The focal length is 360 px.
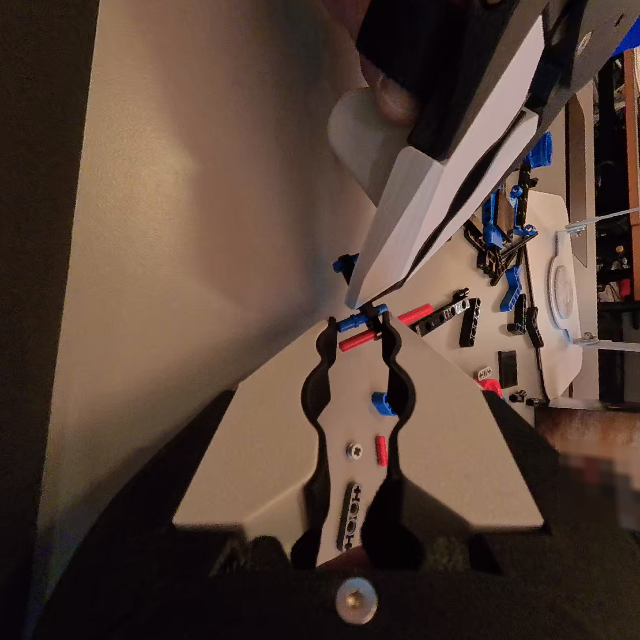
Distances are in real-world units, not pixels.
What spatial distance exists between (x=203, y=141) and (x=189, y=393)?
89 millimetres

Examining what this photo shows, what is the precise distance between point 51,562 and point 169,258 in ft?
0.298

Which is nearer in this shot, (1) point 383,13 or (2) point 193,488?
(2) point 193,488

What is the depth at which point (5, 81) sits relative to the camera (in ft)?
0.302

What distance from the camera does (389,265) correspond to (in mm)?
134

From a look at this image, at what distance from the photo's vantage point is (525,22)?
0.091 m

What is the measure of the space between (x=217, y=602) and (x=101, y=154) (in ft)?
0.399

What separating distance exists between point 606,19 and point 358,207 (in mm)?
110

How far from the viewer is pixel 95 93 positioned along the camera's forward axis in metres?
0.120

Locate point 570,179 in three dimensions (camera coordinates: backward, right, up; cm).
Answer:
(-47.4, 34.9, 19.0)

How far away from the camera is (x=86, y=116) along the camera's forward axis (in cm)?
11.8

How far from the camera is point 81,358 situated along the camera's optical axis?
107 mm

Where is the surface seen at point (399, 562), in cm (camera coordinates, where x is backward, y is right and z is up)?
(-15.8, 4.0, -11.9)

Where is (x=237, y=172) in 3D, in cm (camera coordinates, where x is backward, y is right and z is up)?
(-14.7, -2.9, 5.4)

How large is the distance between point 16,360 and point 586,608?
119mm

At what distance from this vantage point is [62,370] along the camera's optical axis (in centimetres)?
10.4

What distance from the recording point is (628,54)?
1.473 metres

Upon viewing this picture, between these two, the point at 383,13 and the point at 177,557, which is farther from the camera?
the point at 383,13

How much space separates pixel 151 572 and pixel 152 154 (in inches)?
4.69

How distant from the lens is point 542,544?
53 mm
